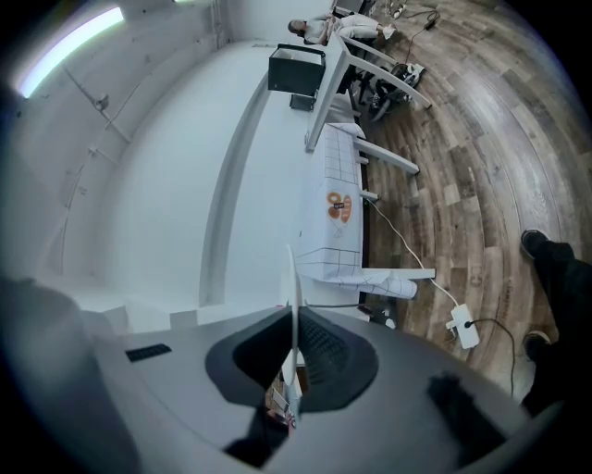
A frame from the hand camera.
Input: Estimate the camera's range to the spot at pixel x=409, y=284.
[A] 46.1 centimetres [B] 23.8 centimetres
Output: A
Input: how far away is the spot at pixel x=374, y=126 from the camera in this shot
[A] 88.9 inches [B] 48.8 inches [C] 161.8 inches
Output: B
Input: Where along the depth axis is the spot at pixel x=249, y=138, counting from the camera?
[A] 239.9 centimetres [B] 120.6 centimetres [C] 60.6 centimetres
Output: B
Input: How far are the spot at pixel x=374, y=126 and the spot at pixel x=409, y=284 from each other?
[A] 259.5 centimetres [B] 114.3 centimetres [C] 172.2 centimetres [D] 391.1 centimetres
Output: C
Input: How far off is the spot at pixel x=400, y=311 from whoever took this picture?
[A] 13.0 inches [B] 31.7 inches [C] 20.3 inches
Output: B
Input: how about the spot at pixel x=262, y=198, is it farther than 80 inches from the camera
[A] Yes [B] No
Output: B
